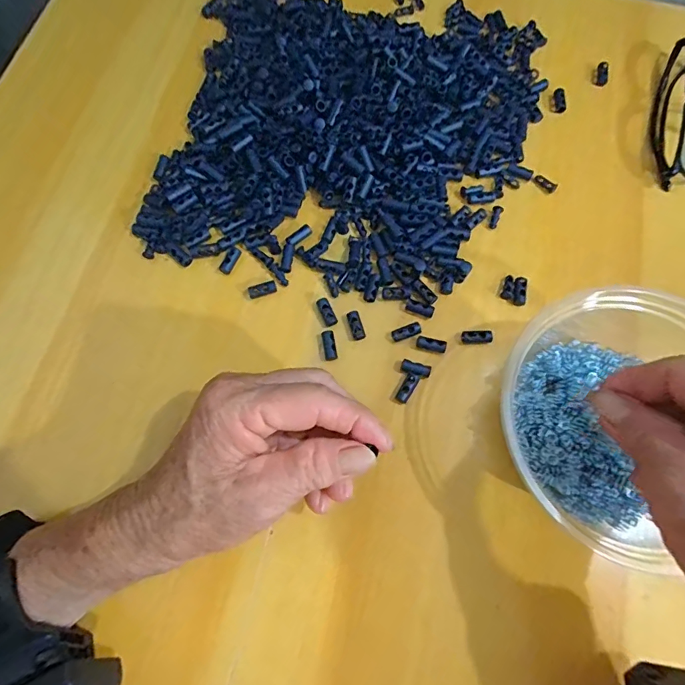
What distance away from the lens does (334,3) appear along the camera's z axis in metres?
0.37

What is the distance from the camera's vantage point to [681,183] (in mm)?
332

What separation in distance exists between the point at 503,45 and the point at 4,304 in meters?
0.41

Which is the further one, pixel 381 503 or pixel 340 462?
pixel 381 503

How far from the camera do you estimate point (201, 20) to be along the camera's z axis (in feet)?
1.22

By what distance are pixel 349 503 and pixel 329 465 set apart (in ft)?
0.21

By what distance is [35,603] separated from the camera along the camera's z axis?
0.20 m

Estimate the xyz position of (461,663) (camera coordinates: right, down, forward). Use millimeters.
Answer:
(62, 168, 238)

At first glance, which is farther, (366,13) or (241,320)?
(366,13)

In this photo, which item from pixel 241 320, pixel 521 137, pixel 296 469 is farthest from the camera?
pixel 521 137

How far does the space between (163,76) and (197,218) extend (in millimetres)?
143

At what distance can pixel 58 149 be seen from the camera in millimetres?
331

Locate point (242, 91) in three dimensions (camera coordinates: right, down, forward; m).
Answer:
(-0.073, -0.183, 0.332)

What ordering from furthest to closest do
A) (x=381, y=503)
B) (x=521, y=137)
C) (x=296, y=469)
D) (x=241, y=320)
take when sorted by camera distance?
(x=521, y=137)
(x=241, y=320)
(x=381, y=503)
(x=296, y=469)

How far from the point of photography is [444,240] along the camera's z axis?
0.31 meters

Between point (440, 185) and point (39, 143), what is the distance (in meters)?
0.29

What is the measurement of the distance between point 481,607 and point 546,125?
334mm

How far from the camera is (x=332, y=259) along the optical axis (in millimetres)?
307

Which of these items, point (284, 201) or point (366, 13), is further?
point (366, 13)

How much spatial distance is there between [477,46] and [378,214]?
0.17m

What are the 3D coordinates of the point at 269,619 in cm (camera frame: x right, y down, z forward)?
(-3.8, 14.6, 23.9)

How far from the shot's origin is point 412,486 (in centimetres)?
26.6

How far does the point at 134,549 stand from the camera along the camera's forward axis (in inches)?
7.89
